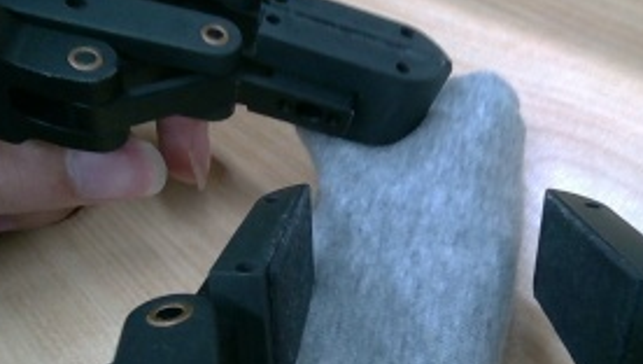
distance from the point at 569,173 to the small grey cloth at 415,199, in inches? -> 2.0
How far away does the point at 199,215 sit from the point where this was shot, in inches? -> 6.2
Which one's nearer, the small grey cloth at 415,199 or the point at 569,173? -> small grey cloth at 415,199
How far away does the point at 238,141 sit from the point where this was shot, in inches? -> 6.6
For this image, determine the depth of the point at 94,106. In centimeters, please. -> 9.2
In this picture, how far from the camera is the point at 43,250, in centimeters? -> 17.1
